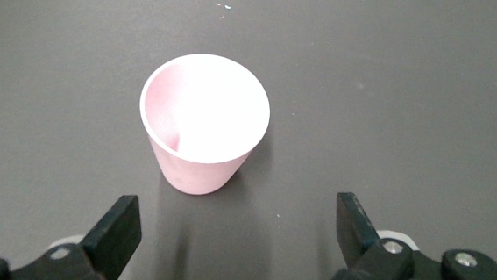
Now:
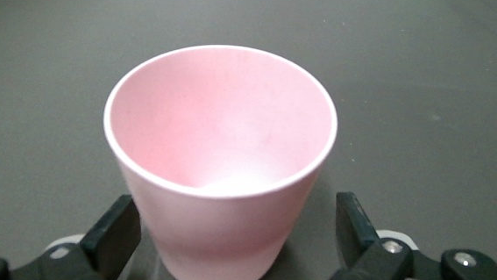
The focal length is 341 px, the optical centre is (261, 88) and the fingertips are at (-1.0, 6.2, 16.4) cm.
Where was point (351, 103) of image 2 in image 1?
[302, 68]
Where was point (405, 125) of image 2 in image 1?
[336, 90]
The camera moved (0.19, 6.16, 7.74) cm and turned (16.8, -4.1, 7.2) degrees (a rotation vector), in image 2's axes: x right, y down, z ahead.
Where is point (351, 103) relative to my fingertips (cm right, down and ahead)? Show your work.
In image 1: (302, 68)
Lens distortion: small
Without the rotation = (302, 68) rotated by (-16.8, 4.1, -7.2) degrees = (332, 163)
Shift in y = 163 − 103 = 60 px
Pixels from centre = 163 − 88 = 75 px
Depth = (focal length × move down − pixels from centre × move ahead) ÷ shift = (341 × 6.16 − 75 × 7.74) ÷ 60 = (2100.56 − 580.5) ÷ 60 = 1520.06 ÷ 60 = 25.3 cm
Right of the camera = (x − centre x) × depth ÷ focal length = (351 − 261) × 25.3 ÷ 341 = 6.7 cm
Down from the camera = (y − centre y) × depth ÷ focal length = (103 − 88) × 25.3 ÷ 341 = 1.1 cm
Offset = (right, down, depth) − fingertips = (6.7, 1.1, 25.3) − (-1.0, 6.2, 16.4) = (7.7, -5.1, 8.9) cm
Would the fingertips close on that exact spot? no
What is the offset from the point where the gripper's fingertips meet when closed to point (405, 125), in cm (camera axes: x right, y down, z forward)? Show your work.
In image 1: (336, 90)
Lens distortion: small
Without the rotation = (336, 90) rotated by (-16.8, 4.1, -7.2) degrees = (372, 182)
Shift in y = 182 − 125 = 57 px
Pixels from centre = 182 − 88 = 94 px
Depth = (focal length × move down − pixels from centre × move ahead) ÷ shift = (341 × 6.16 − 94 × 7.74) ÷ 57 = (2100.56 − 727.56) ÷ 57 = 1373 ÷ 57 = 24.1 cm
Right of the camera = (x − centre x) × depth ÷ focal length = (405 − 261) × 24.1 ÷ 341 = 10.2 cm
Down from the camera = (y − centre y) × depth ÷ focal length = (125 − 88) × 24.1 ÷ 341 = 2.6 cm
Offset = (right, down, depth) − fingertips = (10.2, 2.6, 24.1) − (-1.0, 6.2, 16.4) = (11.2, -3.6, 7.7) cm
Would the fingertips close on that exact spot? no
